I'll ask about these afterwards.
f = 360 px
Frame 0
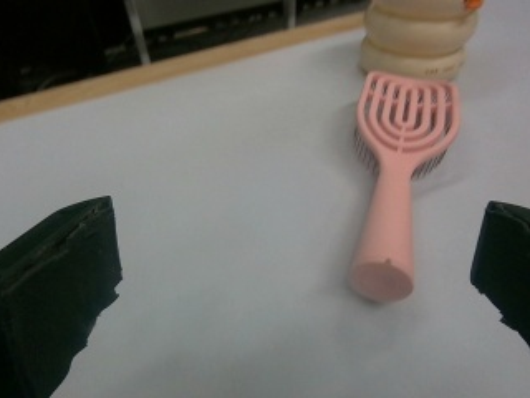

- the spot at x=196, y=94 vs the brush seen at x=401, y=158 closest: brush seen at x=401, y=158
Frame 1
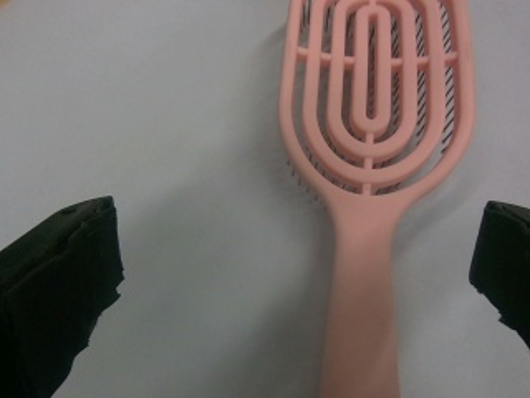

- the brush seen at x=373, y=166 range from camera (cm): 14.2
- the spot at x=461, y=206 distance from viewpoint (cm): 15.4
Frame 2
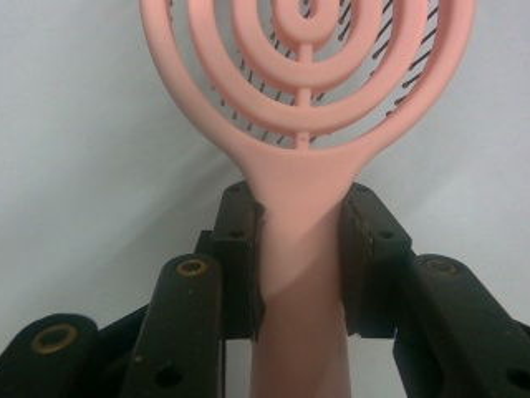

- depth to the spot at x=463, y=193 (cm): 14.5
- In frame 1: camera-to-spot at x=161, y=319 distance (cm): 15.3
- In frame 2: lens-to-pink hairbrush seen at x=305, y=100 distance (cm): 7.1
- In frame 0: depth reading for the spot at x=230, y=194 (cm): 25.9
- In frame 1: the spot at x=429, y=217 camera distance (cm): 15.4
